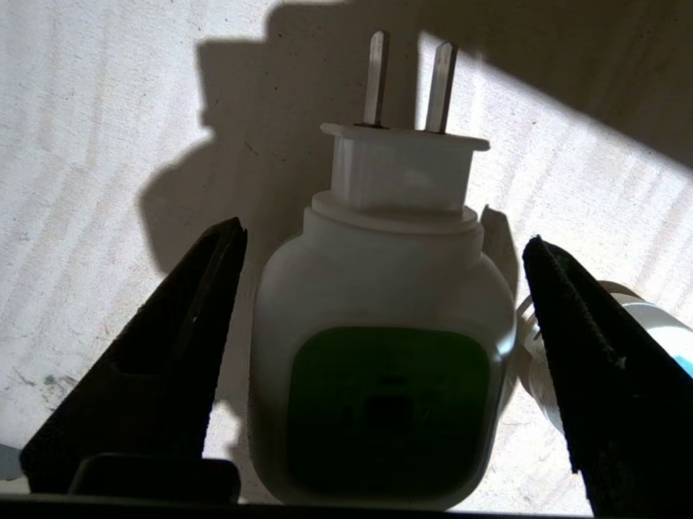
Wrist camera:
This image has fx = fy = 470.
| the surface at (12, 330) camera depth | 17 cm |
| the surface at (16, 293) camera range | 16 cm |
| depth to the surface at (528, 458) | 20 cm |
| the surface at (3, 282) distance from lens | 16 cm |
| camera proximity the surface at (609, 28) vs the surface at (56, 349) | The surface at (609, 28) |
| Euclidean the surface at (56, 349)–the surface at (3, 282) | 3 cm |
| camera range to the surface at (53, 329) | 17 cm |
